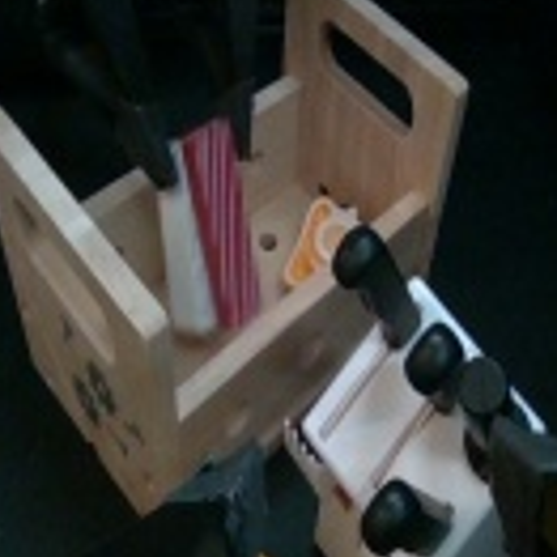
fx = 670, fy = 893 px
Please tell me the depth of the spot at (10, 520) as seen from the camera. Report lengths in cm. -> 34.9 centimeters.
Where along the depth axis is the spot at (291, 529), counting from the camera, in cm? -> Approximately 35.3 centimeters.
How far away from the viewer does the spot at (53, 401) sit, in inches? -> Depth: 15.5 inches.
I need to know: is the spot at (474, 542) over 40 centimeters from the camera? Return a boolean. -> false
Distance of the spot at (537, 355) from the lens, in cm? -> Its depth is about 43.3 centimeters.
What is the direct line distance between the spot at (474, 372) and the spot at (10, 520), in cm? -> Estimated: 26.2 centimeters.
